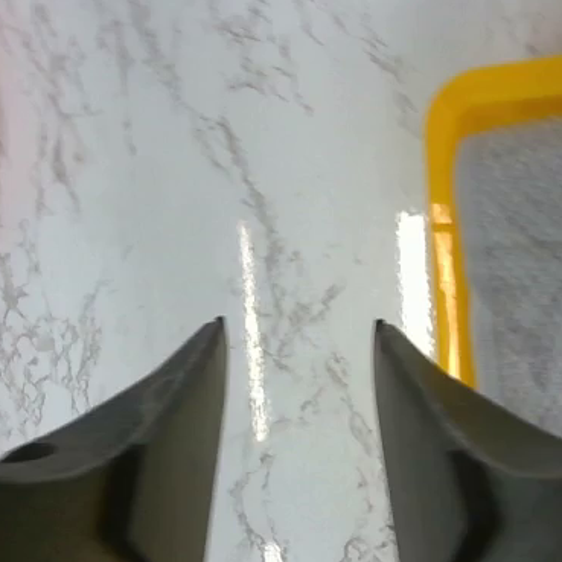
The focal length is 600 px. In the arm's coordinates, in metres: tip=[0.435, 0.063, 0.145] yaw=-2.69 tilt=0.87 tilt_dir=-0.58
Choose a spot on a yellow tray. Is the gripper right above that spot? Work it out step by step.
Yellow tray: pixel (486, 99)
Where the gripper would land: (462, 260)
Error right in the image ~ 0.025 m
Error up in the image ~ 0.063 m
Image right, in the arm's axes = (cos(yaw), sin(yaw)) = (cos(-2.69), sin(-2.69)) = (-0.900, -0.436)
Image up, in the arm's axes = (-sin(yaw), cos(yaw)) = (0.436, -0.900)
Move = error right * image right + error up * image up = 0.025 * (-0.900, -0.436) + 0.063 * (0.436, -0.900) = (0.005, -0.068) m
New position = tip + move = (0.435, 0.063) + (0.005, -0.068) = (0.440, -0.005) m
Distance to move = sqrt(0.005**2 + (-0.068)**2) = 0.068 m
Lined up (within 0.02 m)? 0.068 >= 0.02, so no
